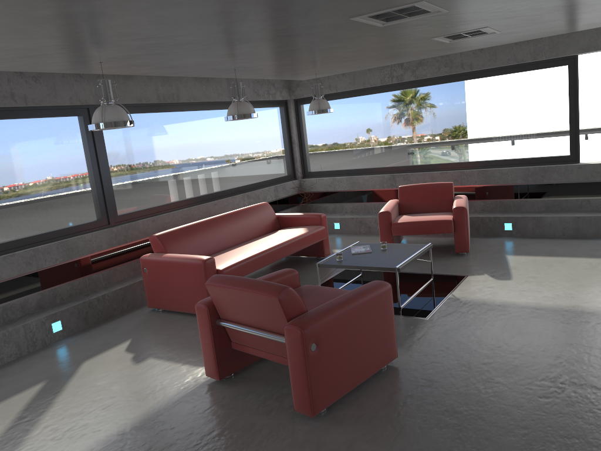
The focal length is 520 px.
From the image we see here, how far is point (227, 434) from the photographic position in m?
3.37

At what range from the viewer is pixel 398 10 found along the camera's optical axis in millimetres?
3879

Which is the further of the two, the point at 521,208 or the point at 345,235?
the point at 345,235

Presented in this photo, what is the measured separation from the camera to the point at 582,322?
175 inches

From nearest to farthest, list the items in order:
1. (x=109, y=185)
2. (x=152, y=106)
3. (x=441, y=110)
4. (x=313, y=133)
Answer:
1. (x=109, y=185)
2. (x=152, y=106)
3. (x=441, y=110)
4. (x=313, y=133)

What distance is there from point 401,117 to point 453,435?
6495 mm

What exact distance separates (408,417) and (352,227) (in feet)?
19.2

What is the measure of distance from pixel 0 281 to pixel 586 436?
5275 mm

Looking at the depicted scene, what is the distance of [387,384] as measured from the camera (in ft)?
12.4

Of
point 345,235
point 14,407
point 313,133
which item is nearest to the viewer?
point 14,407

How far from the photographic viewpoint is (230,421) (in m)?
3.53

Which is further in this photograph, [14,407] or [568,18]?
[568,18]

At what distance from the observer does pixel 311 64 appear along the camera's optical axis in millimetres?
6279

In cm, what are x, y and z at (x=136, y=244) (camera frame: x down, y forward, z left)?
(25, 672, 212)

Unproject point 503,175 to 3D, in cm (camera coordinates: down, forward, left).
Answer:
(-76, 790, -308)

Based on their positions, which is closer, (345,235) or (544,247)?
(544,247)

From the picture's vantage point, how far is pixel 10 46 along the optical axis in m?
3.45

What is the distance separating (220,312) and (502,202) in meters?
5.56

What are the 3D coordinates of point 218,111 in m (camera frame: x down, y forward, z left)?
(-1.79, 8.21, 1.30)

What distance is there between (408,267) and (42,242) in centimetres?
435

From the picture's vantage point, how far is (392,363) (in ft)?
13.5

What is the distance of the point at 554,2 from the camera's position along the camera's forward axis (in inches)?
162

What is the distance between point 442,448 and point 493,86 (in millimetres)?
6309
